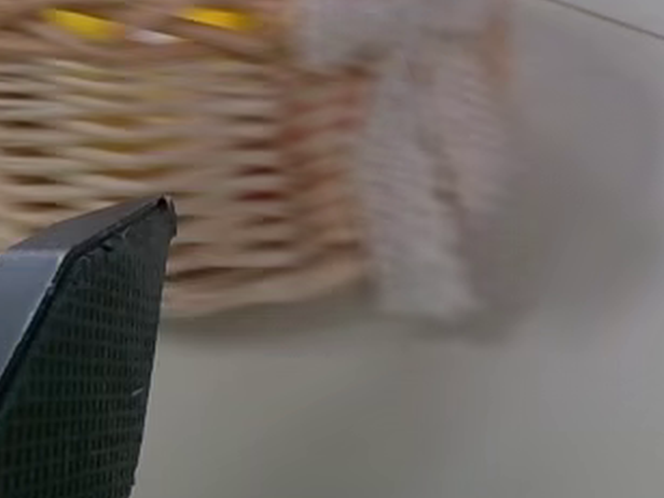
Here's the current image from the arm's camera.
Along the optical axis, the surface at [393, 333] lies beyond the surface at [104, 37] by 5 centimeters.
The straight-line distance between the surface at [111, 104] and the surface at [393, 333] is 9 centimeters.
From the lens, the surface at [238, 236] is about 20 centimeters away.
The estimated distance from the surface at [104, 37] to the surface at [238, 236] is 6 centimeters.
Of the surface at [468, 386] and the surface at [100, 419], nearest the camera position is the surface at [100, 419].
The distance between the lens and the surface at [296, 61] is 18 centimeters.
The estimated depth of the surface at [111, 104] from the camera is 18 centimeters.
